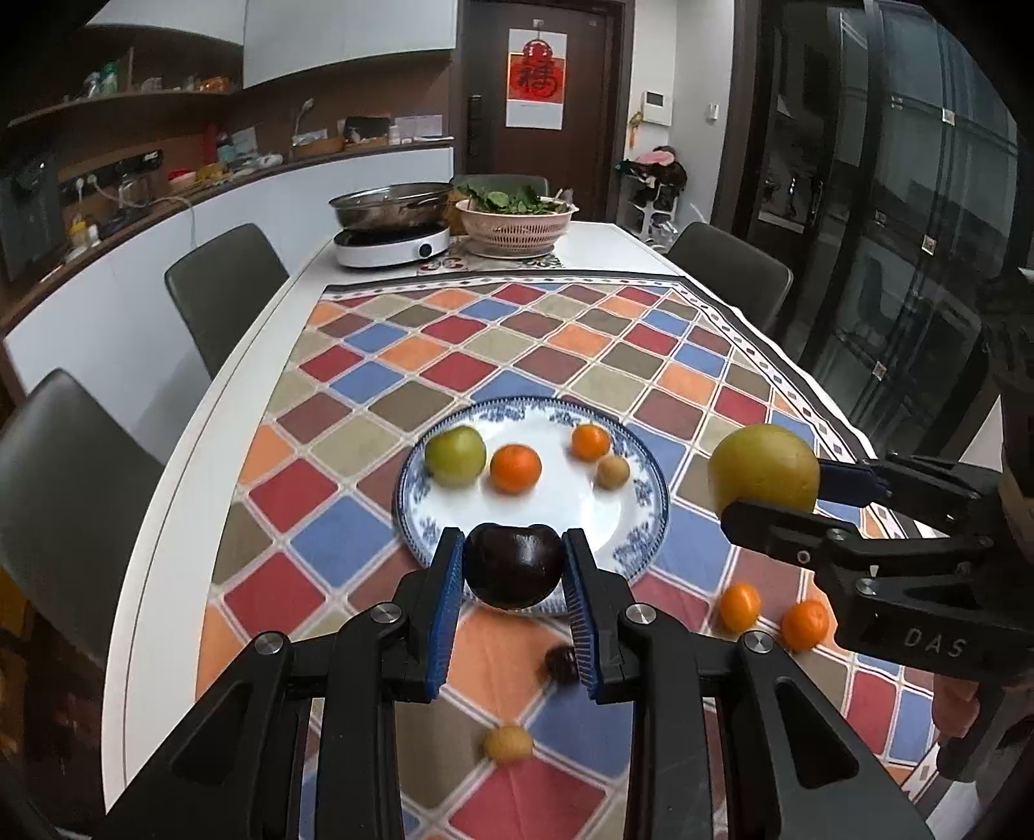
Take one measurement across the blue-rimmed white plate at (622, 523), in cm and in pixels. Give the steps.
Physical span ≈ 22.0 cm
Edge pixels: (400, 476), (667, 493)
Span in pixels = √((667 - 400)² + (493 - 476)²) = 268 px
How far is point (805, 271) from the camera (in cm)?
120.9
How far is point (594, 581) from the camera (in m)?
0.092
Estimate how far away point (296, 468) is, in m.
0.331
